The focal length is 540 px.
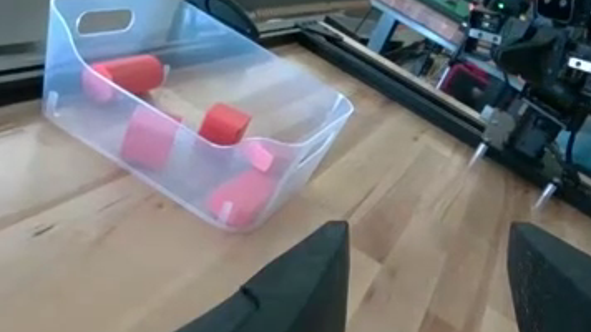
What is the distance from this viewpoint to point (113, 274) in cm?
31.1

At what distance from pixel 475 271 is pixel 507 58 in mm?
273

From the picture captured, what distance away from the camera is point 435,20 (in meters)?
1.726

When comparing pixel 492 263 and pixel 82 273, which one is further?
pixel 492 263

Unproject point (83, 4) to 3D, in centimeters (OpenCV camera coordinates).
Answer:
(-14.6, -11.4, 40.4)

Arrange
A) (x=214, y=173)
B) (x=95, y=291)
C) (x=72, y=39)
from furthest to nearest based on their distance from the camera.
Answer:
(x=72, y=39), (x=214, y=173), (x=95, y=291)

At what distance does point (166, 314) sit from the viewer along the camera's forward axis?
0.984 feet

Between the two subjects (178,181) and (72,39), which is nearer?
(178,181)

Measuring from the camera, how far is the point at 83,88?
378mm

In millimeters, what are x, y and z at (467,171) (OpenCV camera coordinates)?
(212, 7, 641)

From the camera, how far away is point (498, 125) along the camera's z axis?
2.508 feet

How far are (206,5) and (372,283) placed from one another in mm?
427

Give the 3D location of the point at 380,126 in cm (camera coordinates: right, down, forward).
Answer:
(10.5, -4.8, 64.8)

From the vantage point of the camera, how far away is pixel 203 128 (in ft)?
1.407

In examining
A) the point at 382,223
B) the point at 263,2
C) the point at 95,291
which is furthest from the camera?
the point at 263,2

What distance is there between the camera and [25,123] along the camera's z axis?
15.50 inches

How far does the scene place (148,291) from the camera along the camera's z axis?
308mm

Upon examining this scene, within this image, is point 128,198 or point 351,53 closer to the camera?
point 128,198

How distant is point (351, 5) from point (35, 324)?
4.425m

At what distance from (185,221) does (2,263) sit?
10.5 cm

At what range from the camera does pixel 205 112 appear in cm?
50.2

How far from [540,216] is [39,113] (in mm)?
520

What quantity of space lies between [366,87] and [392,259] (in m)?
0.383
